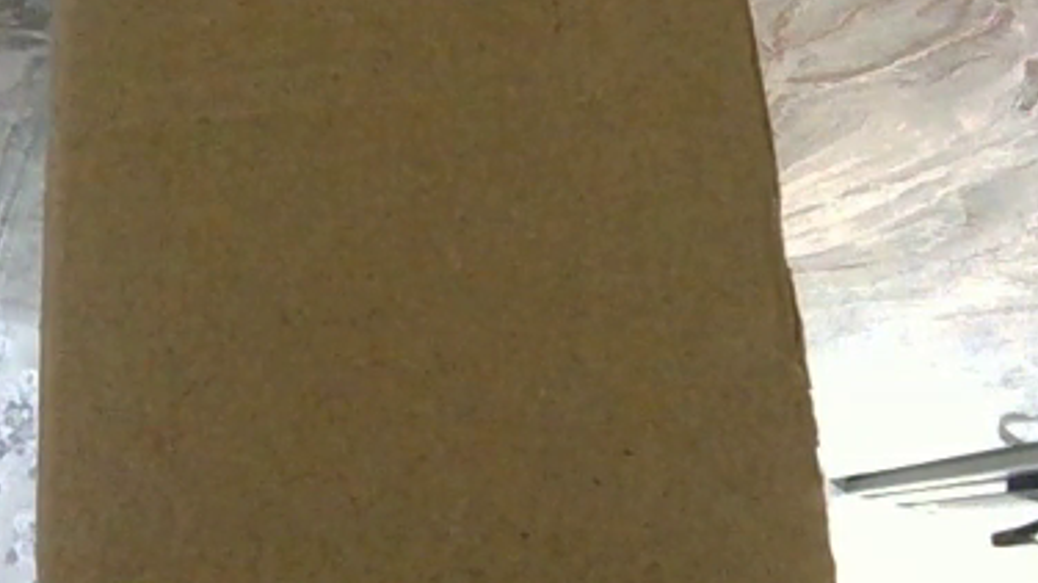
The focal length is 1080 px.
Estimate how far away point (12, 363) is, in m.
0.861
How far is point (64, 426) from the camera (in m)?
0.071
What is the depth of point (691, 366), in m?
0.071
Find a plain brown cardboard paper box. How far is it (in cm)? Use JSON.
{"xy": [437, 573], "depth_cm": 6.8}
